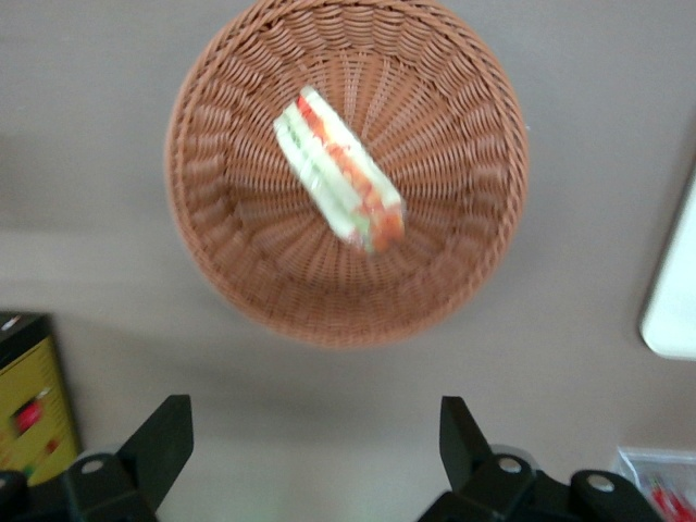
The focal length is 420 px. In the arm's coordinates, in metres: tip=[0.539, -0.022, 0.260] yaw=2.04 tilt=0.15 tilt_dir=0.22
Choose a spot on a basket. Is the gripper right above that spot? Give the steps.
Basket: pixel (227, 285)
Going straight down, the gripper lands at: (345, 240)
Offset right in the picture ≈ -0.104 m
Offset up in the picture ≈ -0.031 m
Picture right, in the arm's axes = (cos(yaw), sin(yaw)) = (cos(2.04), sin(2.04)) = (-0.452, 0.892)
Picture up, in the arm's axes = (-sin(yaw), cos(yaw)) = (-0.892, -0.452)
Move = offset right * picture right + offset up * picture up = -0.104 * (-0.452, 0.892) + (-0.031) * (-0.892, -0.452) = (0.075, -0.079) m
New position = tip + move = (0.539, -0.022) + (0.075, -0.079) = (0.614, -0.101) m
Distance to move = sqrt(0.075^2 + (-0.079)^2) = 0.109 m
Lined up (within 0.02 m)? 0.109 >= 0.02, so no
